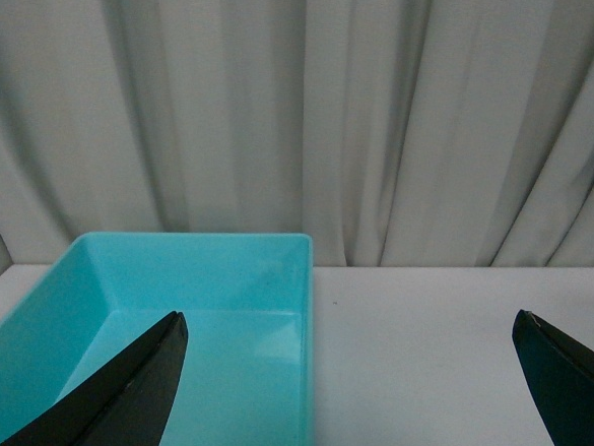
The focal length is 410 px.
(1) I want to know how far the pale curtain located at (390,111) is from the camera. Measure in cm.
Solution: 43.2
(2) For this image, determine the depth of the spot at pixel (508,137). Measure in cm.
Solution: 42.8
(3) I'm trying to tell which is farther from the camera, the spot at pixel (577,37) or the spot at pixel (511,157).
Solution: spot at pixel (511,157)
(4) Compute the depth of the spot at pixel (344,224) in camera coordinates. Measure in cm.
Solution: 50.7
(5) Compute the depth of the turquoise bin located at (135,285) in camera coordinates. Measure in cm.
Solution: 45.5
(6) i need the depth for the spot at pixel (110,44)
Measure in cm.
Solution: 38.3
